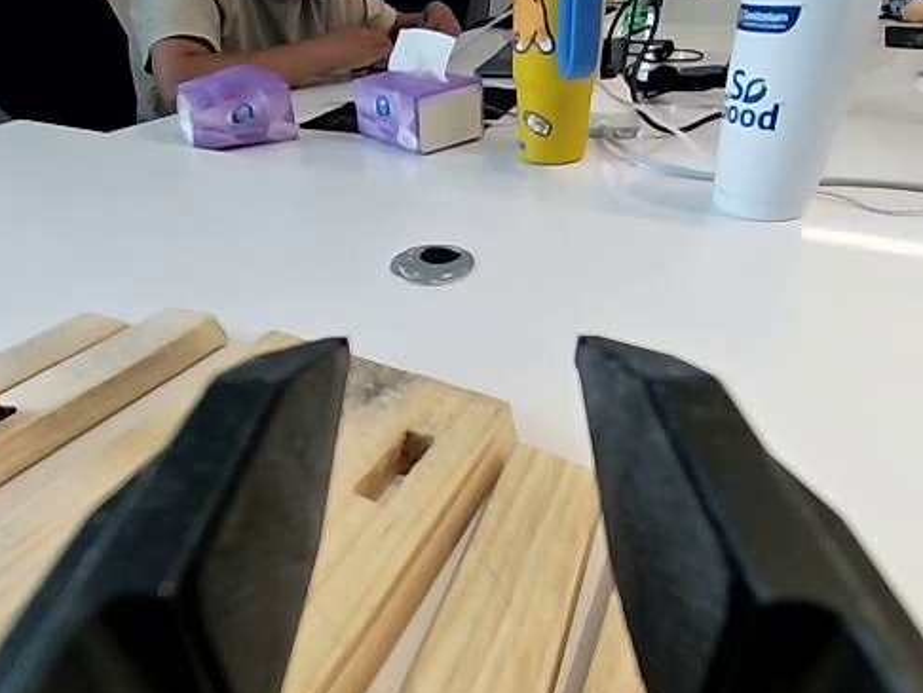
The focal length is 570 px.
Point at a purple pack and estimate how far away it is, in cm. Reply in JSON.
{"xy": [240, 107], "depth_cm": 64.7}
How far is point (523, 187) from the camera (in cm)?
51.8
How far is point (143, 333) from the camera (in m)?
0.282
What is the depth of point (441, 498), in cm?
19.1
